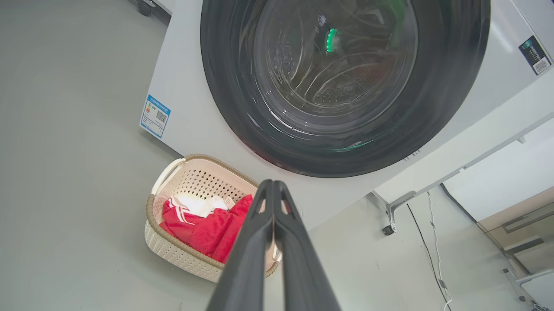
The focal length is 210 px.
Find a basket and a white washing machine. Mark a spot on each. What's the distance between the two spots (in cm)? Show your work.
Basket: at (197, 175), depth ≈ 49.9 cm
White washing machine: at (316, 90), depth ≈ 45.7 cm
Offset across the image ≈ 33.4 cm
Depth offset = 49.9 − 45.7 = 4.2 cm
Distance = √(offset across the image² + depth offset²) = √(33.4² + 4.2²) = 33.7 cm
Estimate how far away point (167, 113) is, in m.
0.517
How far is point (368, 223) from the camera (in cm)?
104.1
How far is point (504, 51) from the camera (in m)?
0.308
